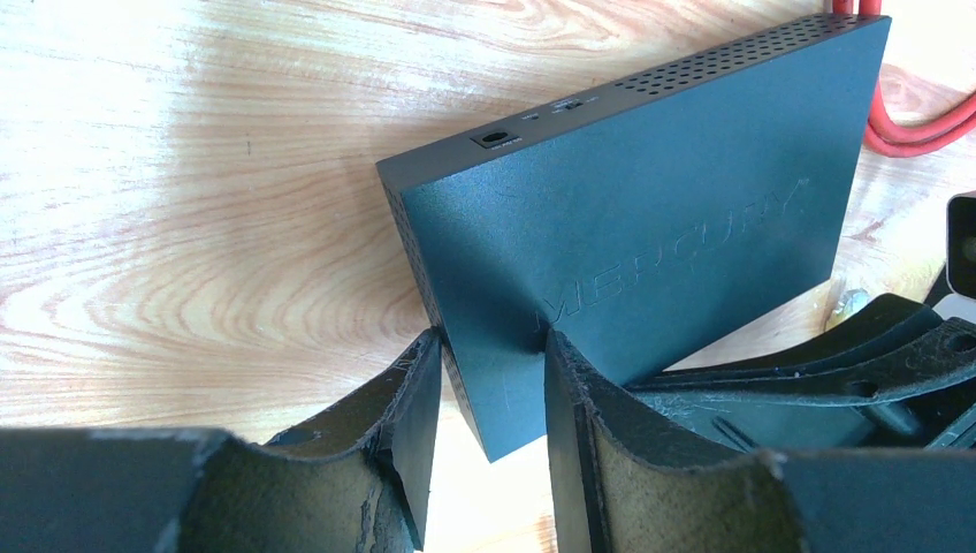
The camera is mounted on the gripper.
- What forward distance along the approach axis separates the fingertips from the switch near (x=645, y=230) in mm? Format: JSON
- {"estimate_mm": 21}
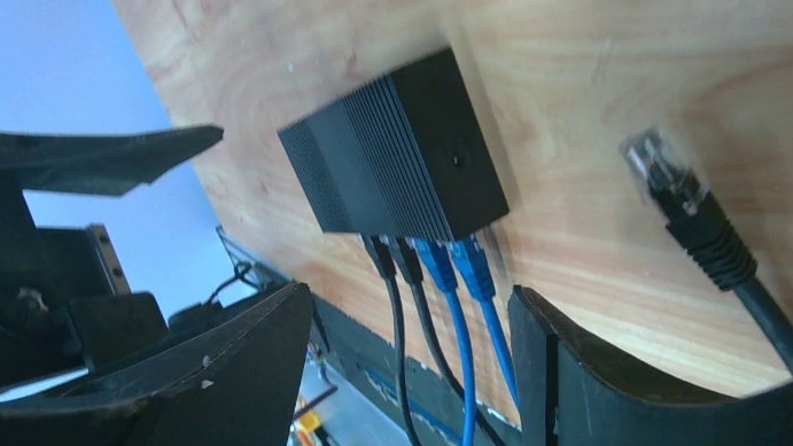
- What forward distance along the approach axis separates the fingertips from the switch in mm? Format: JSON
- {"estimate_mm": 58}
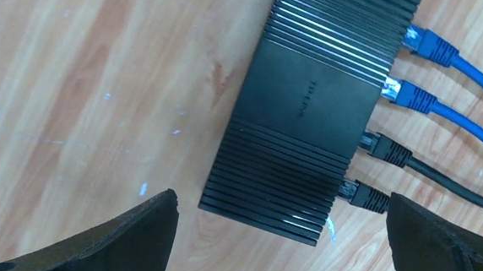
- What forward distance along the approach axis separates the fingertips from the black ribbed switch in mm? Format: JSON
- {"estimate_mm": 52}
